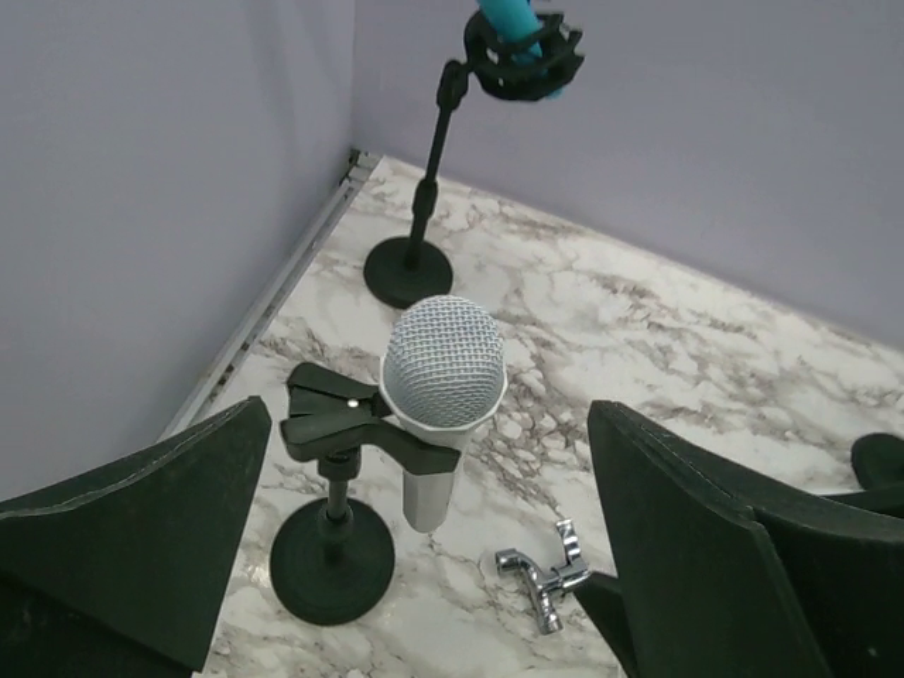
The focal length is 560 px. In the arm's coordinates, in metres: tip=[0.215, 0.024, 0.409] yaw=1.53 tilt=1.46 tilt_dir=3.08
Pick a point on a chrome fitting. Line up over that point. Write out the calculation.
Chrome fitting: pixel (544, 579)
Going straight down, the gripper lands at: (361, 618)
Error right in the picture ≈ 0.162 m
Error up in the picture ≈ 0.034 m
Picture right, in the arm's axes = (cos(yaw), sin(yaw)) = (cos(1.53), sin(1.53)) = (0.041, 0.999)
Picture up, in the arm's axes = (-sin(yaw), cos(yaw)) = (-0.999, 0.041)
Move = error right × picture right + error up × picture up = 0.162 × (0.041, 0.999) + 0.034 × (-0.999, 0.041) = (-0.027, 0.163) m
Target = tip + move = (0.215, 0.024) + (-0.027, 0.163) = (0.188, 0.187) m
Length of the move = √((-0.027)² + 0.163²) = 0.165 m
Lined up before the move (within 0.02 m)? 0.165 ≥ 0.02, so no
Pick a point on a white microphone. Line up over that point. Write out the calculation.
White microphone: pixel (441, 410)
Going straight down, the gripper lands at: (361, 618)
Error right in the picture ≈ 0.010 m
Error up in the picture ≈ 0.024 m
Picture right, in the arm's axes = (cos(yaw), sin(yaw)) = (cos(1.53), sin(1.53)) = (0.041, 0.999)
Picture up, in the arm's axes = (-sin(yaw), cos(yaw)) = (-0.999, 0.041)
Move = error right × picture right + error up × picture up = 0.010 × (0.041, 0.999) + 0.024 × (-0.999, 0.041) = (-0.024, 0.011) m
Target = tip + move = (0.215, 0.024) + (-0.024, 0.011) = (0.191, 0.035) m
Length of the move = √((-0.024)² + 0.011²) = 0.026 m
Lined up before the move (within 0.02 m)? 0.026 ≥ 0.02, so no
